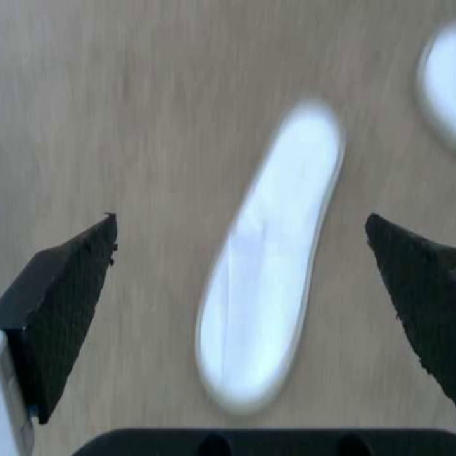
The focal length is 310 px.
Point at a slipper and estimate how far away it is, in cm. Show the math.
Position in the image: (253, 309)
Endpoints: (223, 245), (312, 266)
Span in the image = √((312 − 223)² + (266 − 245)²) = 91 px
Actual span ≈ 11.8 cm
Depth = focal length × actual span / span in the image = 310 × 11.8 / 91 = 40.2 cm
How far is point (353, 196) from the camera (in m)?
0.42
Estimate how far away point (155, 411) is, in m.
0.39
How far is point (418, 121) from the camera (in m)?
0.43
